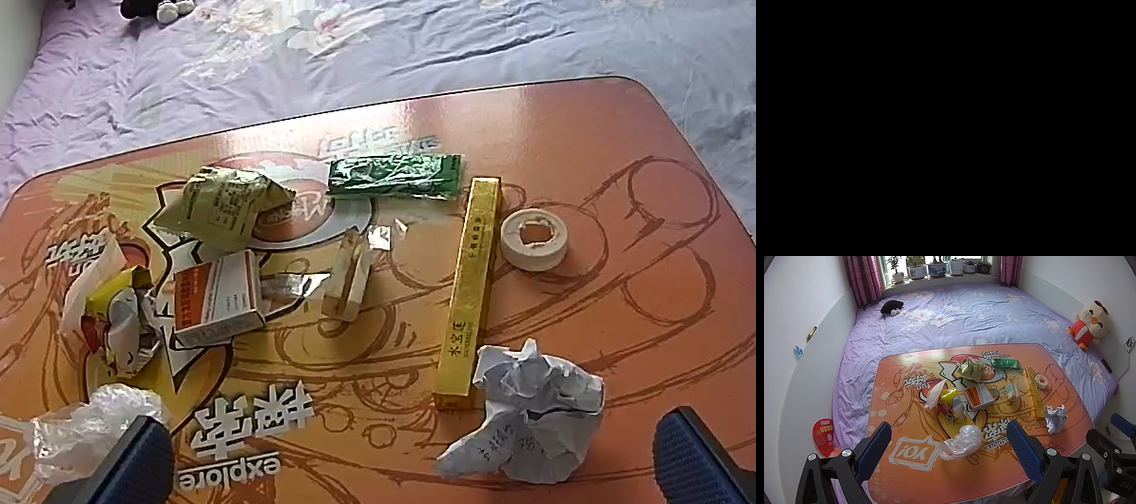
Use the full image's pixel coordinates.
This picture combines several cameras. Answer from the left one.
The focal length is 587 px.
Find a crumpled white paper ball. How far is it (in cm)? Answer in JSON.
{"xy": [529, 417], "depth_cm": 23.1}
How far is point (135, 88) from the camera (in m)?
1.048
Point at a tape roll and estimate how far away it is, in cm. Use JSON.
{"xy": [536, 240], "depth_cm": 34.3}
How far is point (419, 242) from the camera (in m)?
0.354
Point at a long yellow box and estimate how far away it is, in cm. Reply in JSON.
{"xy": [472, 279], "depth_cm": 31.5}
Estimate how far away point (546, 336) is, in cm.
30.0
